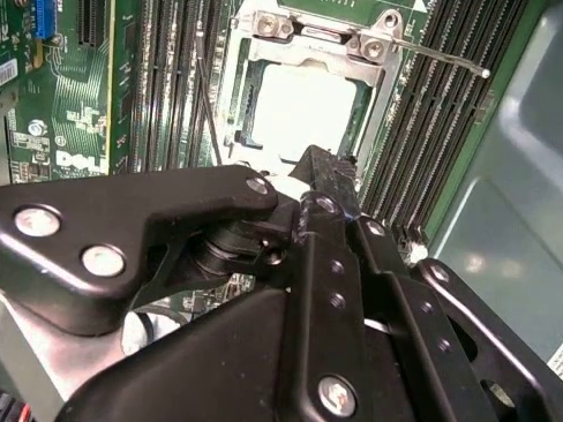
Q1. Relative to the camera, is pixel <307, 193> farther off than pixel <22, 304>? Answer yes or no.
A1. Yes.

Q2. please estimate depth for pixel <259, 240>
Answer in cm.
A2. 11.1 centimeters.

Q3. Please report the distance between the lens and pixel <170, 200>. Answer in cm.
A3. 9.2 centimeters.

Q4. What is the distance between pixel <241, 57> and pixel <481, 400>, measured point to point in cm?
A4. 16.5 centimeters.

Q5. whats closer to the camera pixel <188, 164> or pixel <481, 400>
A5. Pixel <481, 400>.

